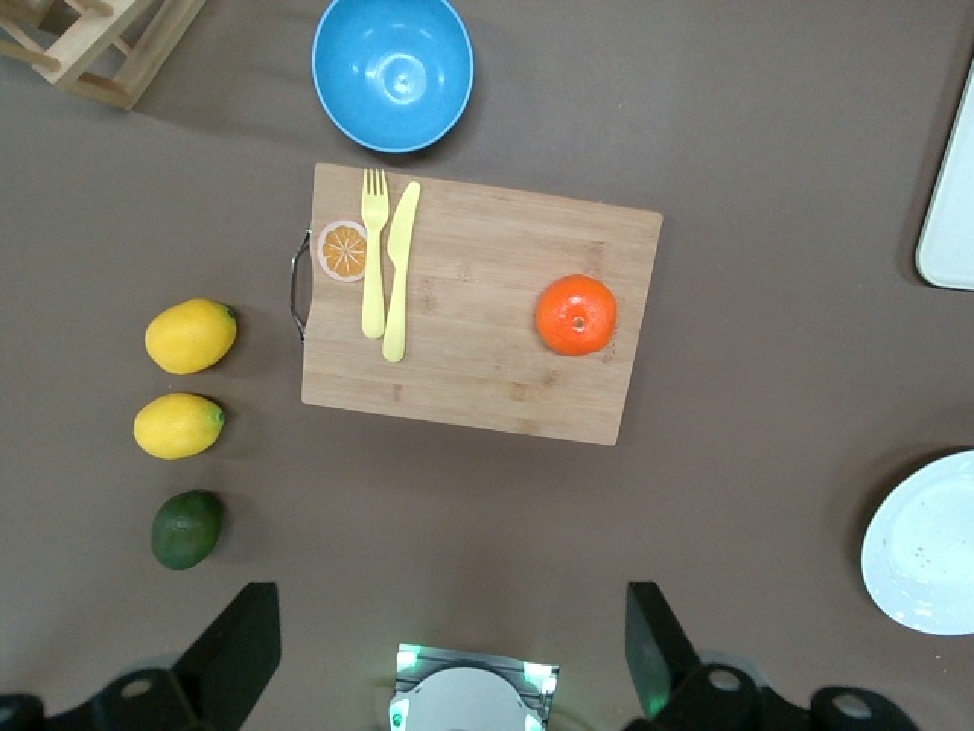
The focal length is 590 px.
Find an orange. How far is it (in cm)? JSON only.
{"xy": [576, 305], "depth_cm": 52.2}
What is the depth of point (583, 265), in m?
0.566
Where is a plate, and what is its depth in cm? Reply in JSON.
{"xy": [918, 547], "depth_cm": 64.6}
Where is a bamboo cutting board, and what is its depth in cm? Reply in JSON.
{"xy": [478, 366], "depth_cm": 59.3}
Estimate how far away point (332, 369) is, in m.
0.592
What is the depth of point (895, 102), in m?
0.541
